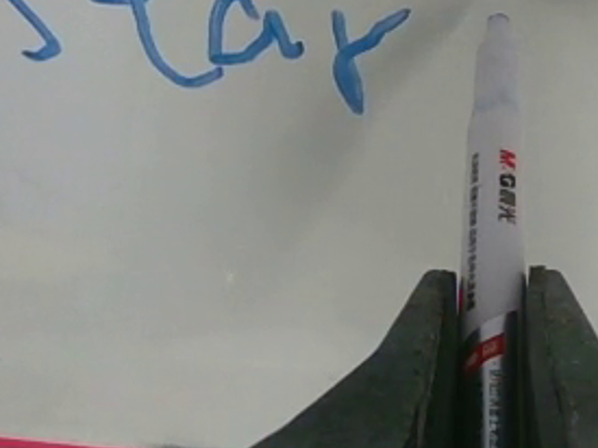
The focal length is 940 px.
[request] Next: the spot at pixel column 120, row 170 or the spot at pixel column 412, row 362, which is closer to the camera? Answer in JSON.
[reply] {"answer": "spot at pixel column 412, row 362"}
[request] How far from the camera would you say the spot at pixel column 557, row 401 is? Report lengths in mm. Answer in JSON.
[reply] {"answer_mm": 91}
[request] What's the distance from my viewpoint to the spot at pixel column 459, row 1? Report lengths in mm. Answer in JSON.
[reply] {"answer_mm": 198}
[request] Which sits closer to the camera, the spot at pixel column 403, row 51 or the spot at pixel column 505, row 33, in this frame? Answer in JSON.
[reply] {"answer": "spot at pixel column 505, row 33"}
[request] how far is the spot at pixel column 151, row 166 from the spot at pixel column 557, row 401 in real life
Report lengths in mm. Answer in JSON.
[reply] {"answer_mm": 174}
[request] Where along the depth axis is the spot at pixel column 151, row 166, counting from the camera? Report lengths in mm. Answer in JSON.
[reply] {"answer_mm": 251}
[request] distance from the spot at pixel column 459, row 1 to the spot at pixel column 412, row 362? Report lengths in mm. Answer in JSON.
[reply] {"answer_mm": 114}
